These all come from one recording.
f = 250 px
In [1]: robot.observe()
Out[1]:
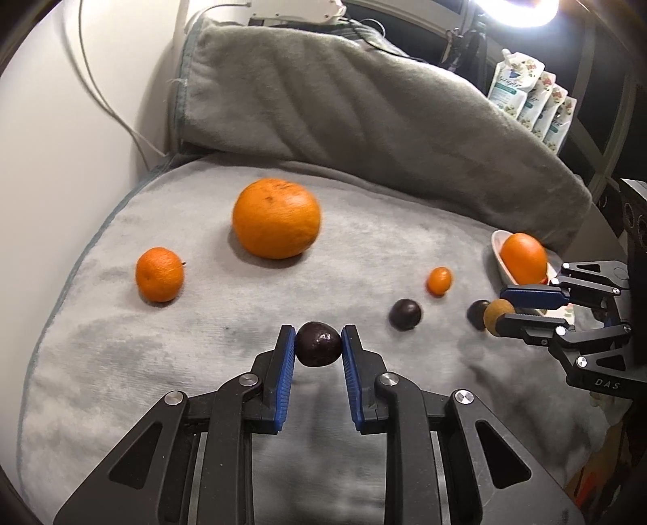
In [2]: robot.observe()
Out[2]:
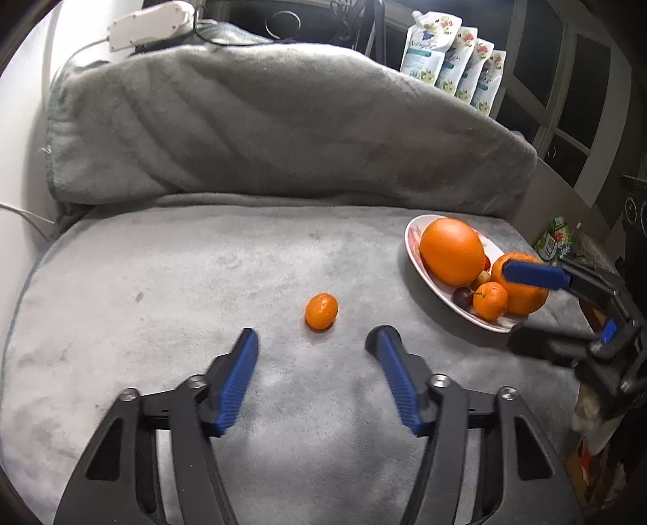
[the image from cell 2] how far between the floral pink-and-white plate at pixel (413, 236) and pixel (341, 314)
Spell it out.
Thirteen centimetres.
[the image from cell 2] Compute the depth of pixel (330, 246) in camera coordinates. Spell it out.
Twenty-six centimetres.
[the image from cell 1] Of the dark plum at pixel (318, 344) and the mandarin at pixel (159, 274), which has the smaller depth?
The dark plum.
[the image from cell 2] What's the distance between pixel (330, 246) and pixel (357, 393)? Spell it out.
Fifteen centimetres.
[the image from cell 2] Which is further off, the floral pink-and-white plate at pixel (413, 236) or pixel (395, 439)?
The floral pink-and-white plate at pixel (413, 236).
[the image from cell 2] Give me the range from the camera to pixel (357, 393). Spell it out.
Fifteen centimetres.
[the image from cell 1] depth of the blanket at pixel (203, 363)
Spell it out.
Thirteen centimetres.
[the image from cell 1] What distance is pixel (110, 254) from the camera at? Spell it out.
Sixteen centimetres.
